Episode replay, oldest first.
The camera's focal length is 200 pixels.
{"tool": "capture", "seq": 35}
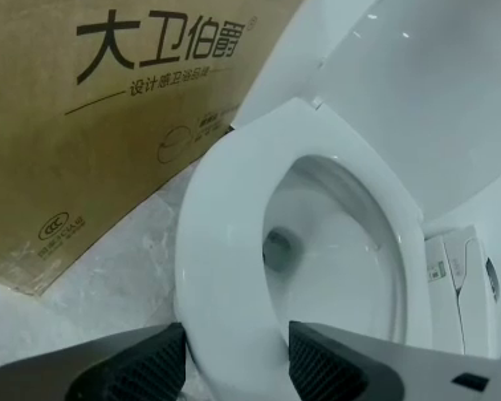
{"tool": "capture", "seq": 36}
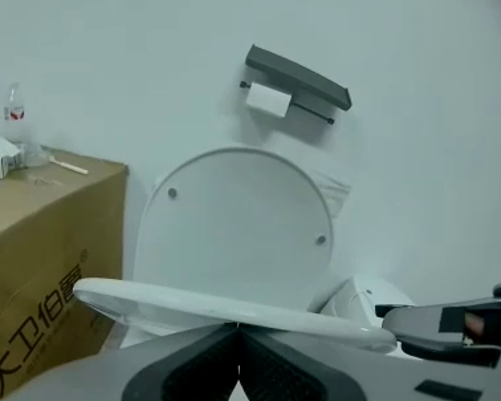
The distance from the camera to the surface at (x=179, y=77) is 20 inches.
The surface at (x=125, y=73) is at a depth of 19 inches.
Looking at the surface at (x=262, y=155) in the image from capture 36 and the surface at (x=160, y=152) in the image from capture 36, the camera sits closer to the surface at (x=262, y=155) in the image from capture 36.
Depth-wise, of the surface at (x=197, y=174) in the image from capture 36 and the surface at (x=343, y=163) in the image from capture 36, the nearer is the surface at (x=197, y=174) in the image from capture 36.
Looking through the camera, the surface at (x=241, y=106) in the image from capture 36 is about 22 inches away.
